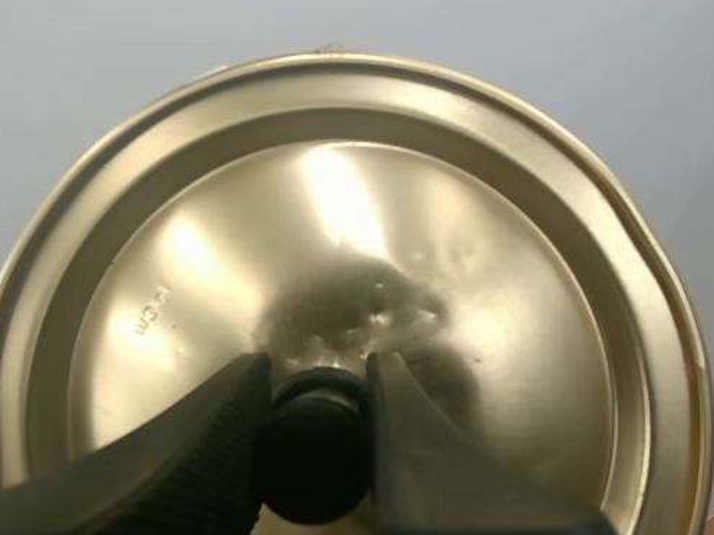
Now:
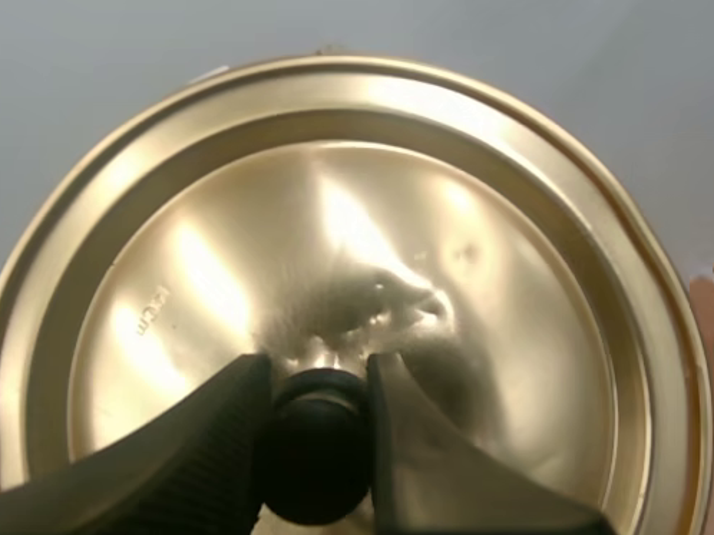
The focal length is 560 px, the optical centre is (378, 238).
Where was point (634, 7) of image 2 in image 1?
[672, 215]
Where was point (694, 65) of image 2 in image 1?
out of view
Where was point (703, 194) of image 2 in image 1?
out of view
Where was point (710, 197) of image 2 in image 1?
out of view
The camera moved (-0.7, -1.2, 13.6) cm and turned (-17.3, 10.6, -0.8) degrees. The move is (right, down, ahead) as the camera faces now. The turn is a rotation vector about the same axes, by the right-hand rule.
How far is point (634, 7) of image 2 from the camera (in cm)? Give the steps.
Same point in image 1: (672, 215)
Lens distortion: small
Corrected for the turn = (672, 215) rotated by (17.3, -10.6, 0.8) degrees = (564, 50)
Parallax in x = 564 − 634 = -70 px
Pixels from centre = 564 − 378 = 186 px
Depth = (focal length × move right − pixels from centre × move ahead) / parallax = (560 × (-0.7) − 186 × 13.6) / (-70) = (-392 − 2529.6) / (-70) = -2921.6 / (-70) = 41.7 cm
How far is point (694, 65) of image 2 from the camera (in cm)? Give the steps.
Same point in image 1: out of view, so can't triangulate
Depth ≈ 46.8 cm
